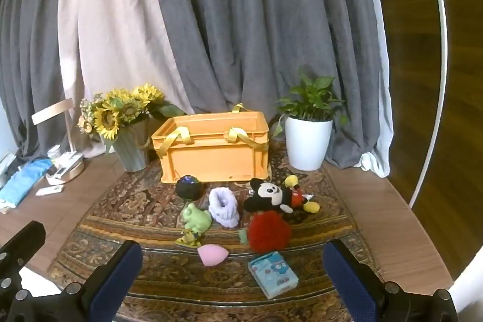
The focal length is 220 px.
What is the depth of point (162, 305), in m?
0.286
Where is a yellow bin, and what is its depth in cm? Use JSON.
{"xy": [224, 146], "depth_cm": 52.9}
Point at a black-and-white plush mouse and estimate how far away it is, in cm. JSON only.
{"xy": [268, 196], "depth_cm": 45.1}
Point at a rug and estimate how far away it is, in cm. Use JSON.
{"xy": [179, 300], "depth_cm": 29.6}
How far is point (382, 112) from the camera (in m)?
0.511
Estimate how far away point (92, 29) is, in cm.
53.4
